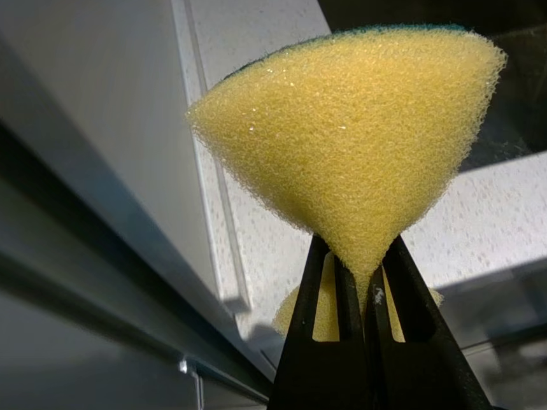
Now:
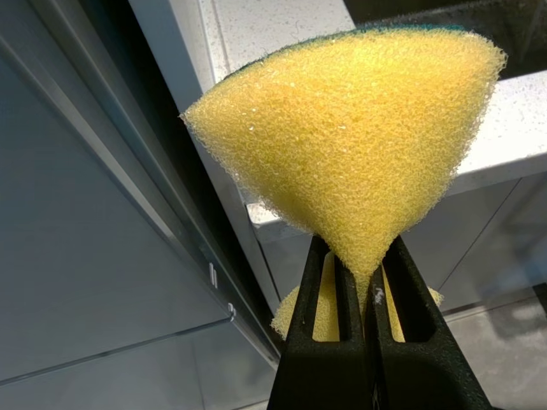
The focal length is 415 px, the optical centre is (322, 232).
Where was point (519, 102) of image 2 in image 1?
[540, 186]
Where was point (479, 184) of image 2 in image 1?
[496, 280]
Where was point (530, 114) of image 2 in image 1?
out of view
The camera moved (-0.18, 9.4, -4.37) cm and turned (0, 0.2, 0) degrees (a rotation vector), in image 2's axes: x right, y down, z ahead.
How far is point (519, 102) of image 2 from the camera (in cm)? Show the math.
Same point in image 1: (540, 186)
Lens distortion: small
With the camera's turn undone = (540, 186) rotated by (0, -0.2, 0) degrees = (538, 186)
Disparity in y = 186 - 102 = 84 px
Pixels from centre = 186 - 232 = -46 px
Depth = (focal length * move down - pixels from centre * move ahead) / disparity = (415 * 9.4 - (-46) * (-4.37)) / 84 = (3901 - 201.02) / 84 = 3699.98 / 84 = 44.0 cm
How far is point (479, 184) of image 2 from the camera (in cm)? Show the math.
Same point in image 1: (496, 280)
Lens distortion: small
With the camera's turn undone = (496, 280) rotated by (0, -0.2, 0) degrees = (494, 280)
Disparity in y = 280 - 184 = 96 px
Pixels from centre = 280 - 232 = 48 px
Depth = (focal length * move down - pixels from centre * move ahead) / disparity = (415 * 9.4 - 48 * (-4.37)) / 96 = (3901 - (-209.76)) / 96 = 4110.76 / 96 = 42.8 cm
